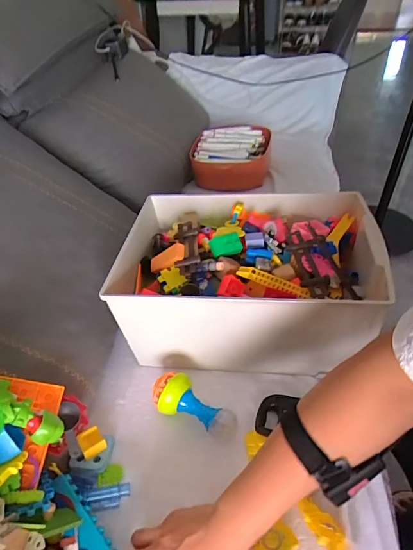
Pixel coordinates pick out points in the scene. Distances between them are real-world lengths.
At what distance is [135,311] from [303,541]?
0.356 m

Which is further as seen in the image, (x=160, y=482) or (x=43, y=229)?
(x=43, y=229)

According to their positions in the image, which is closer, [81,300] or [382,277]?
[382,277]

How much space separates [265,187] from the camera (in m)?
1.197

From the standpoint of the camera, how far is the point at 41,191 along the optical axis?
71.7 centimetres

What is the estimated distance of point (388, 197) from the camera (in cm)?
153.8

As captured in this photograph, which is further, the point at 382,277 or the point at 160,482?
the point at 382,277

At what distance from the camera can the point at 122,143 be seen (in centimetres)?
101.6

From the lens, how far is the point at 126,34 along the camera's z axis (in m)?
1.312

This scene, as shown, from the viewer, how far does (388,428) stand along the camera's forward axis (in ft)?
1.128

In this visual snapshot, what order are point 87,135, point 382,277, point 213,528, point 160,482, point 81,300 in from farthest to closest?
point 87,135, point 81,300, point 382,277, point 160,482, point 213,528

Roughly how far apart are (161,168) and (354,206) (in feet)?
1.836

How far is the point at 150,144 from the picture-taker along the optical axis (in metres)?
1.042

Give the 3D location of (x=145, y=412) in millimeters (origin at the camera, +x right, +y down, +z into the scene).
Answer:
(-95, 213, 598)

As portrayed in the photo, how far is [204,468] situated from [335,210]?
510 mm

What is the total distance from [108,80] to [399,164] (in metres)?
1.086

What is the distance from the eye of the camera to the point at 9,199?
0.657 metres

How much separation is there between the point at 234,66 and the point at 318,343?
3.951ft

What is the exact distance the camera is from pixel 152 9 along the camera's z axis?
6.028 feet

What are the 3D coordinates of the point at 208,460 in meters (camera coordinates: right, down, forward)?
(0.002, 0.252, 0.526)

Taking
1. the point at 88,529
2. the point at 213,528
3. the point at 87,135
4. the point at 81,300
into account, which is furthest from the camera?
the point at 87,135

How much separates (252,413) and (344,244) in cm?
36.5

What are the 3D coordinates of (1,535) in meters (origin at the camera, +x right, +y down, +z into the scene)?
(-0.199, 0.253, 0.375)
